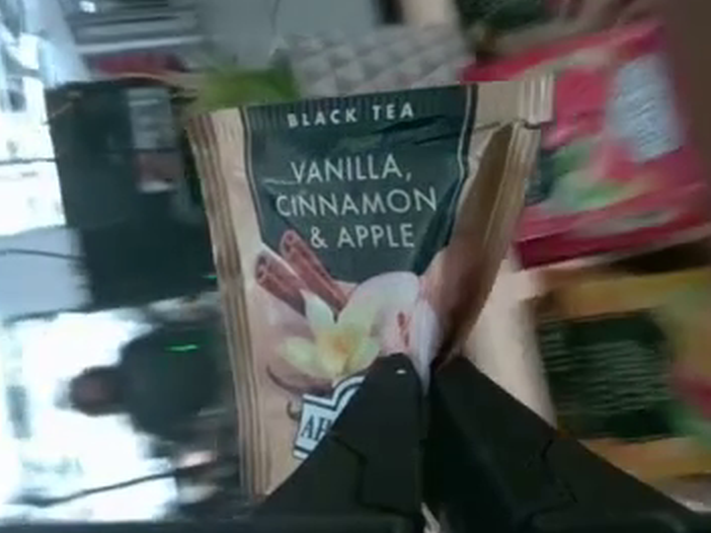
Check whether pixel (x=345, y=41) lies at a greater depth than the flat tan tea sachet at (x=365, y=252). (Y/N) Y.
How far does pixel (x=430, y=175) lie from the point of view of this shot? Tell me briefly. Approximately 4.1 in.
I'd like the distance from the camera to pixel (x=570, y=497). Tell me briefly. 2.4 in.
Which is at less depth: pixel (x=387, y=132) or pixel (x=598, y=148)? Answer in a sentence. Pretty sure it's pixel (x=387, y=132).
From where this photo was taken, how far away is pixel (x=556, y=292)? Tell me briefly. About 9.2 in.
